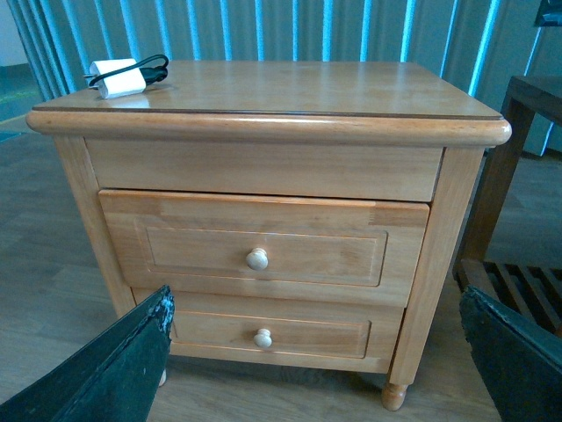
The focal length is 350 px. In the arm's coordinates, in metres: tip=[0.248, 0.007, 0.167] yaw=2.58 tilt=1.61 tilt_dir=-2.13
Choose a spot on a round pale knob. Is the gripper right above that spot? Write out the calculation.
Round pale knob: pixel (257, 259)
Where the gripper would land: below the image
Error right in the image ≈ -0.041 m
Error up in the image ≈ 0.255 m
Image right, in the arm's axes = (cos(yaw), sin(yaw)) = (cos(2.58), sin(2.58)) = (-0.846, 0.533)
Image up, in the arm's axes = (-sin(yaw), cos(yaw)) = (-0.533, -0.846)
Move = error right × image right + error up × image up = -0.041 × (-0.846, 0.533) + 0.255 × (-0.533, -0.846) = (-0.101, -0.238) m
New position = tip + move = (0.248, 0.007) + (-0.101, -0.238) = (0.147, -0.231) m
Distance to move = √((-0.101)² + (-0.238)²) = 0.259 m
Lined up (within 0.02 m)? 0.259 ≥ 0.02, so no
